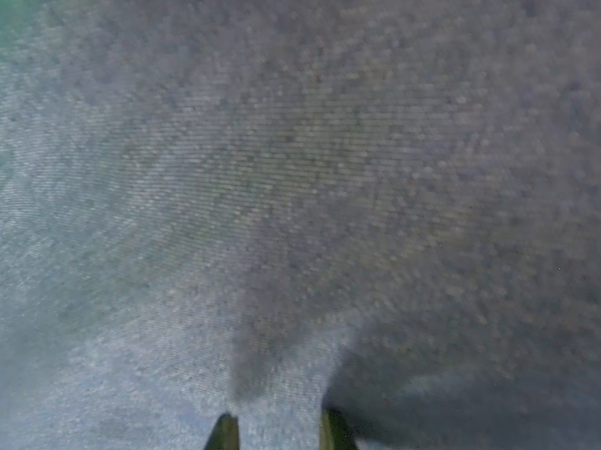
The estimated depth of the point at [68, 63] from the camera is 0.08m.
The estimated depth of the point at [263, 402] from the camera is 0.10m.
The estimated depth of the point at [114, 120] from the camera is 0.08m.
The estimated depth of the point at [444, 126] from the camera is 0.06m.
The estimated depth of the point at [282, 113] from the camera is 0.07m.
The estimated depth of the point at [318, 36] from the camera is 0.06m.
